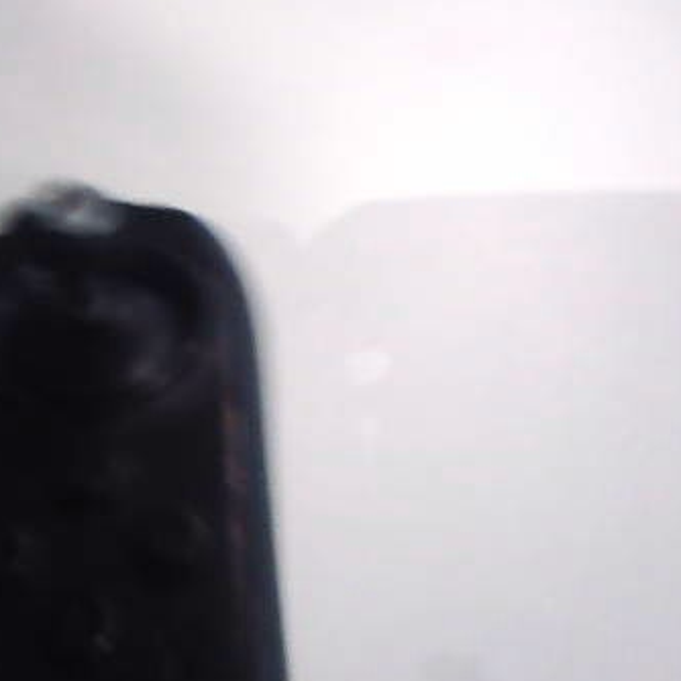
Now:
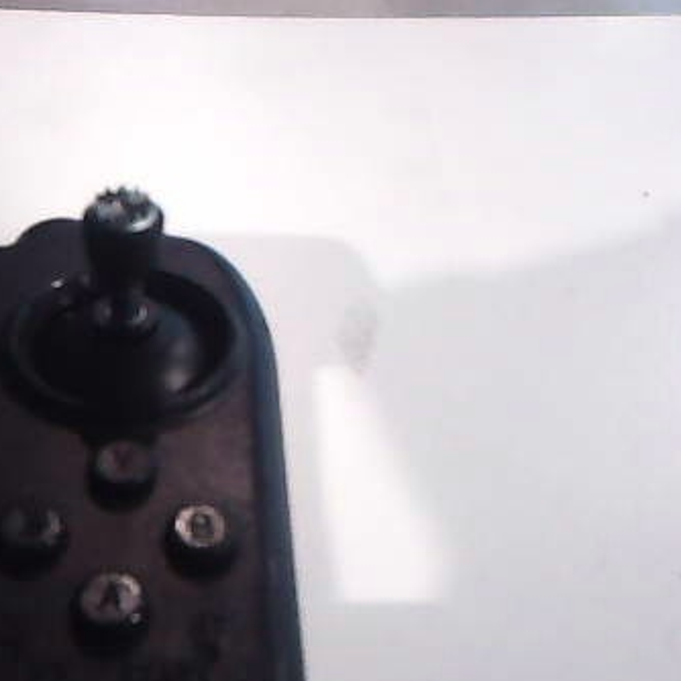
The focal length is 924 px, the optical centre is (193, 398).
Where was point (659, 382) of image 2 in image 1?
out of view
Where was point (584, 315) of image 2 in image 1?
out of view
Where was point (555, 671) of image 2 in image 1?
out of view
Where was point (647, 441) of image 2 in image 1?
out of view
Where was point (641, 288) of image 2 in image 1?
out of view
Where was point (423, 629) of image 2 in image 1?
out of view
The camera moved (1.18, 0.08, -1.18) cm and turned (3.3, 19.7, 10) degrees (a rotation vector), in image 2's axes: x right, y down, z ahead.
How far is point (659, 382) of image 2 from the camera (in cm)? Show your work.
Match in image 1: out of view, so can't triangulate
Depth ≈ 17.4 cm
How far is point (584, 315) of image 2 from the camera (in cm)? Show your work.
Match in image 1: out of view, so can't triangulate
Depth ≈ 18.3 cm
